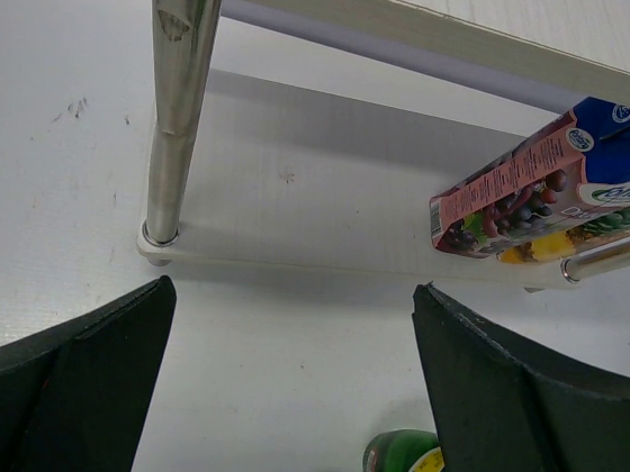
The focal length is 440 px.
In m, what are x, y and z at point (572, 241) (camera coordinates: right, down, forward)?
(0.241, 0.005, 0.413)

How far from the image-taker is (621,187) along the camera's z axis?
0.297m

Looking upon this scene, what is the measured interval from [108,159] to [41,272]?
0.128 metres

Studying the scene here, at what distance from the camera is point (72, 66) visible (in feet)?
1.503

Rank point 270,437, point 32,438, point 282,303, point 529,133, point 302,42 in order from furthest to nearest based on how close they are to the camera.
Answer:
point 529,133 > point 302,42 > point 282,303 > point 270,437 > point 32,438

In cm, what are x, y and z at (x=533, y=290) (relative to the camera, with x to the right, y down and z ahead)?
(28.3, 7.1, 56.9)

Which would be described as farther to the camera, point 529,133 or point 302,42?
point 529,133

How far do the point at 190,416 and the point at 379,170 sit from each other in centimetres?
30.4

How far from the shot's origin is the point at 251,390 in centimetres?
41.4

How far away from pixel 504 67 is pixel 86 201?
0.388m

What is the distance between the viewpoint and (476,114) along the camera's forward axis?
25.41 inches

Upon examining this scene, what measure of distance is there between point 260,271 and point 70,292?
176mm

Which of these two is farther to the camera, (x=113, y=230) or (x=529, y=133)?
(x=529, y=133)

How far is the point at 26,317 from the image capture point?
0.370 metres

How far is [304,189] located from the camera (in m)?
0.430

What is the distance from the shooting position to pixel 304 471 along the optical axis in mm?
406

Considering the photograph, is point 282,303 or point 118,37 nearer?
point 282,303

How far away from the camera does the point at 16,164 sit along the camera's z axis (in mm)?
408

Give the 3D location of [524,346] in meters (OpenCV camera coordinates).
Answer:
(0.044, 0.023, 0.092)

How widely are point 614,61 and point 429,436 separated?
0.317m

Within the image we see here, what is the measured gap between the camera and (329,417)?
1.412ft

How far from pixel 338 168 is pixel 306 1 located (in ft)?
1.042

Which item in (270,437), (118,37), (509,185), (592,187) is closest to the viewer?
(592,187)
